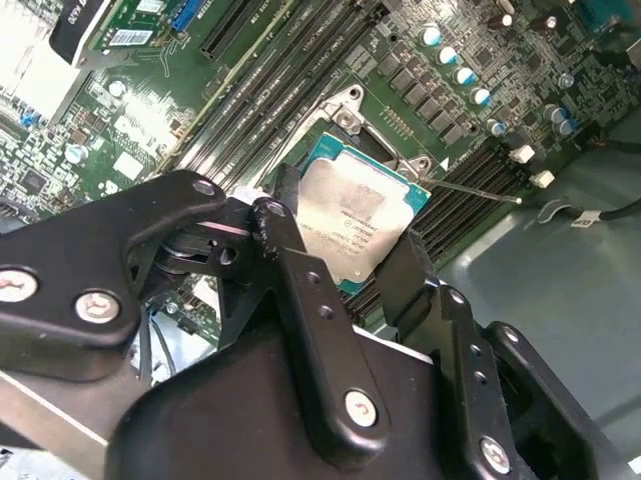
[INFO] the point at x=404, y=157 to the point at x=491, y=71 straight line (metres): 0.063
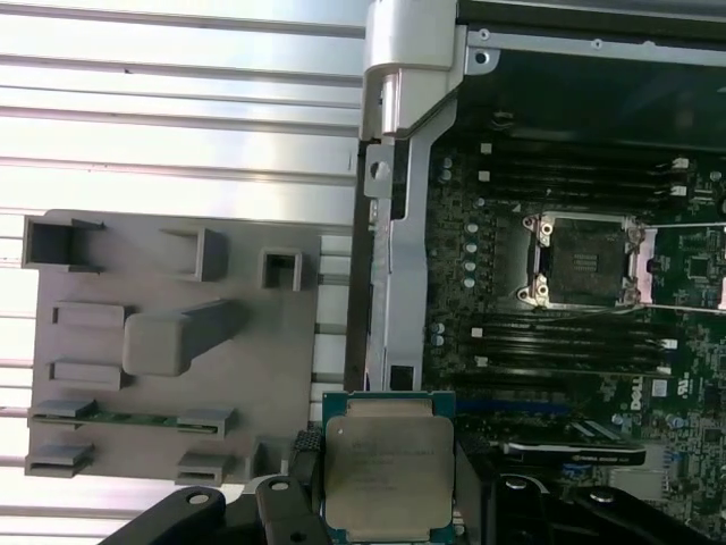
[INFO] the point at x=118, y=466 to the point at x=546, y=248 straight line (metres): 0.377
